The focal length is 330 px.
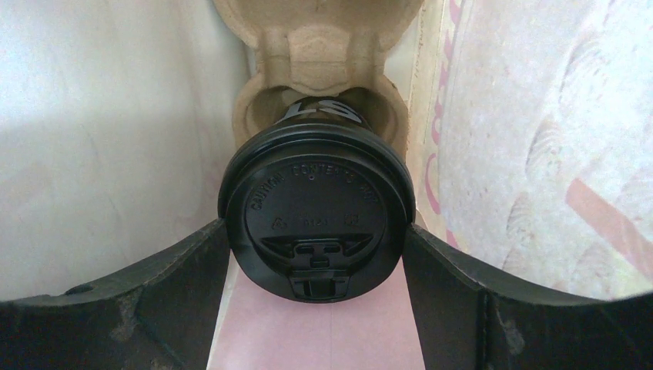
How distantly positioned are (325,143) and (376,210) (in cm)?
3.3

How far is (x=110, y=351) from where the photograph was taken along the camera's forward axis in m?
0.06

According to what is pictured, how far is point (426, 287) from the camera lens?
0.369 feet

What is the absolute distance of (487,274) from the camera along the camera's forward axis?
0.09 metres

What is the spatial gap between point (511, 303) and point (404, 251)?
0.254ft

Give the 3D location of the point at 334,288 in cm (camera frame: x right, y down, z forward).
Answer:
(0.5, 4.4, 14.8)

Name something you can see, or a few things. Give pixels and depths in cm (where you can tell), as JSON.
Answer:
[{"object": "brown pulp carrier", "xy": [319, 46]}, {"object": "black takeout coffee cup", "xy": [316, 203], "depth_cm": 13.4}]

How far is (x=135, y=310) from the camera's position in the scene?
72 millimetres

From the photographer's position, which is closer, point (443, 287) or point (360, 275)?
point (443, 287)

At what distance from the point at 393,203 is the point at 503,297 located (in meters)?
0.07

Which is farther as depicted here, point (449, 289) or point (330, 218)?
point (330, 218)

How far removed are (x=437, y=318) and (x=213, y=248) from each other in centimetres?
8.1

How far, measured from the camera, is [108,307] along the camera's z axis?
0.06 metres

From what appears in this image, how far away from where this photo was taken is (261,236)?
0.14 meters

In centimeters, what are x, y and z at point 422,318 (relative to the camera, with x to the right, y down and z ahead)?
(3.6, 4.6, 11.8)

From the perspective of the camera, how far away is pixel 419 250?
0.397 feet

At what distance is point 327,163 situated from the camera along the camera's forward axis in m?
0.13

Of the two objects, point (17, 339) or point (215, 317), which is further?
point (215, 317)
